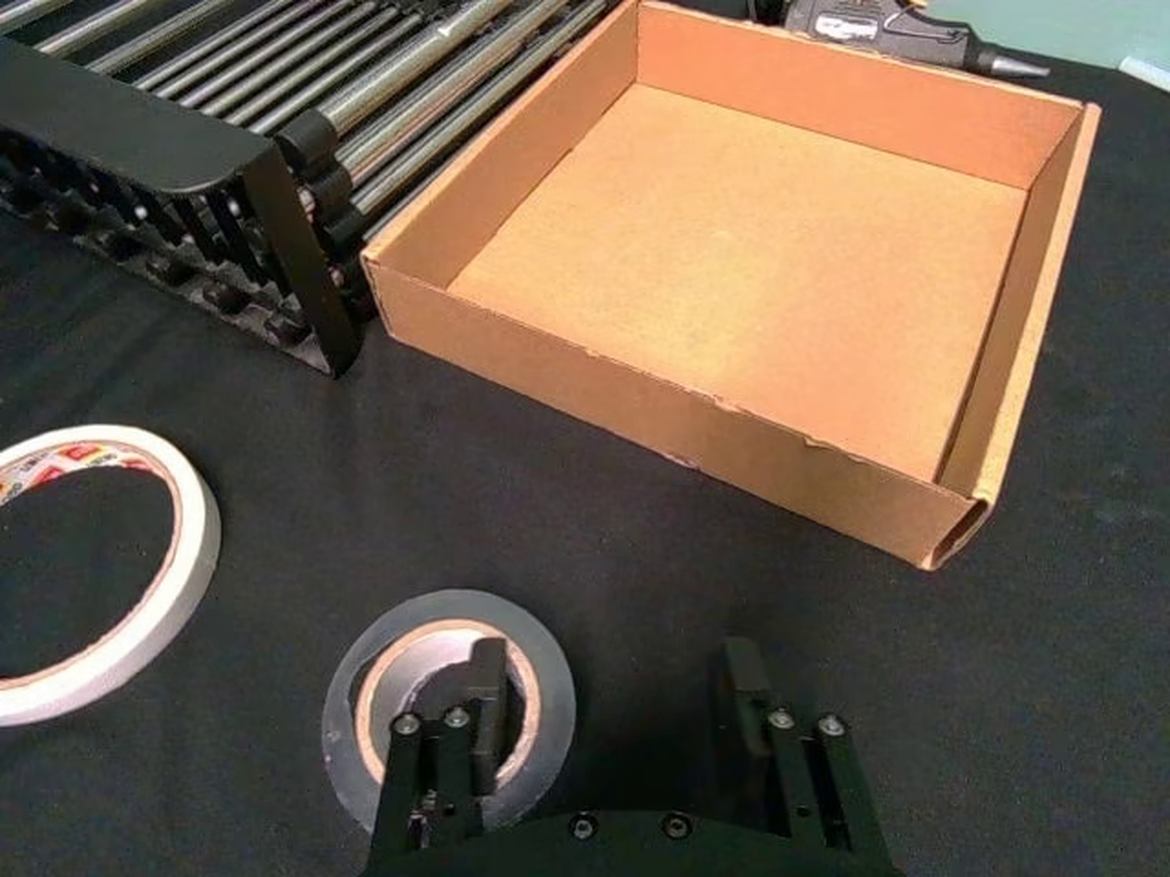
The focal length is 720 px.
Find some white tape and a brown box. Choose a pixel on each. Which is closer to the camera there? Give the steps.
White tape: at (50, 693), depth ~ 18.7 cm
Brown box: at (765, 251), depth ~ 28.5 cm
Compare the depths: 18.7 < 28.5
Answer: white tape
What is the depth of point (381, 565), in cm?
21.4
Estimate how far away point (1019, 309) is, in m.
0.225
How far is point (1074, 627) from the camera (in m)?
0.197
